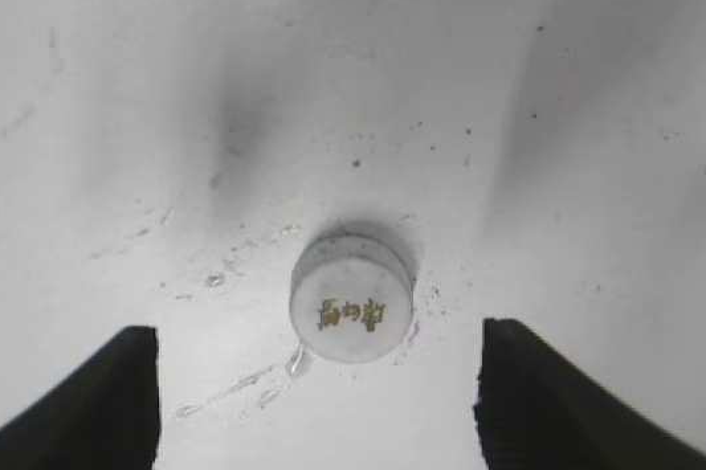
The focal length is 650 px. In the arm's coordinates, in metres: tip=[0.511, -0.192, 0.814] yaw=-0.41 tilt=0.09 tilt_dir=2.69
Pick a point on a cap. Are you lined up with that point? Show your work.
Cap: pixel (351, 297)
Where the gripper would land: (330, 298)
Offset right in the image ≈ 0.005 m
Offset up in the image ≈ 0.000 m
Image right, in the arm's axes = (cos(yaw), sin(yaw)) = (cos(-0.41), sin(-0.41)) = (0.917, -0.399)
Image up, in the arm's axes = (-sin(yaw), cos(yaw)) = (0.399, 0.917)
Move = offset right × image right + offset up × image up = 0.005 × (0.917, -0.399) + 0.000 × (0.399, 0.917) = (0.005, -0.002) m
Goal = tip + move = (0.511, -0.192) + (0.005, -0.002) = (0.516, -0.194) m
Distance to move = √(0.005² + (-0.002)²) = 0.005 m
Lined up (within 0.02 m)? 0.005 < 0.02, so yes
